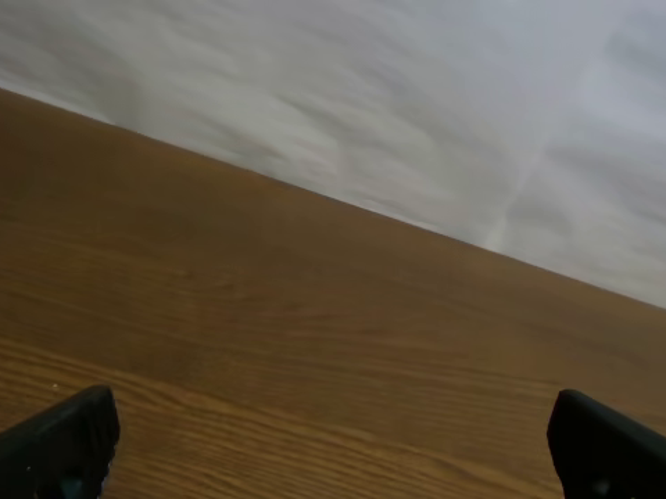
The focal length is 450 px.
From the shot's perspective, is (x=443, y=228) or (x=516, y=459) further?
(x=443, y=228)

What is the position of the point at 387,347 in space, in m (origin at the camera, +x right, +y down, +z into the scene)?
(0.050, 0.089, 0.408)

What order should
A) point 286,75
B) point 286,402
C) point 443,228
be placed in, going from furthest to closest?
point 443,228 > point 286,75 > point 286,402

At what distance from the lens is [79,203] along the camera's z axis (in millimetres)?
439

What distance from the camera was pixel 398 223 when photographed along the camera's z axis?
0.663m

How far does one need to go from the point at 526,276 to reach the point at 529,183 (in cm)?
13.4

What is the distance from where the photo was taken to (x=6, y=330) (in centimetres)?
29.0

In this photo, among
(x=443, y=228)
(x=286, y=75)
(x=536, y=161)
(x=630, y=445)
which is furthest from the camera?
(x=443, y=228)

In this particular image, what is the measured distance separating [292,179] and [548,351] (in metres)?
0.399

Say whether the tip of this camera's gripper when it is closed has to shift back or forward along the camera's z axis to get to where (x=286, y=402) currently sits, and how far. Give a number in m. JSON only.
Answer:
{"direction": "forward", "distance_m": 0.220}

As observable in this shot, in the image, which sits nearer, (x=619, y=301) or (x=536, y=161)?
(x=536, y=161)

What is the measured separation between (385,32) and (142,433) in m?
0.502

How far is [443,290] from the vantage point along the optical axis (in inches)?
21.09

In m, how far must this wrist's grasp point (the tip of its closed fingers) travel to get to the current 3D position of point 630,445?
0.054

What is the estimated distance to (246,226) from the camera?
1.666 ft

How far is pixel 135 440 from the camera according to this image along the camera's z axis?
0.257m

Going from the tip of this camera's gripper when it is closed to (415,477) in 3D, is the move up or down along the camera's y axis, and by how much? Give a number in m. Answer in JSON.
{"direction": "down", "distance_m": 0.117}

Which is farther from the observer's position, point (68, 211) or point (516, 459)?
point (68, 211)

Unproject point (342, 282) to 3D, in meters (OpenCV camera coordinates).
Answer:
(0.009, 0.034, 0.476)

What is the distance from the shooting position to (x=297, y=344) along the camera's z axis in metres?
0.372

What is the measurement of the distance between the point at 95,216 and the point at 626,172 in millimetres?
665

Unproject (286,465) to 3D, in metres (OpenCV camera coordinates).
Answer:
(-0.029, 0.133, 0.276)

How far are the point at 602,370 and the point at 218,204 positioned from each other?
47.5cm

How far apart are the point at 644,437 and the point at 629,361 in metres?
0.567

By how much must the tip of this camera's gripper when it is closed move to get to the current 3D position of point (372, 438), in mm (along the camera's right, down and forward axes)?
(29, 97, 219)

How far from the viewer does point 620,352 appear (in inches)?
21.67

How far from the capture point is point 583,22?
534 millimetres
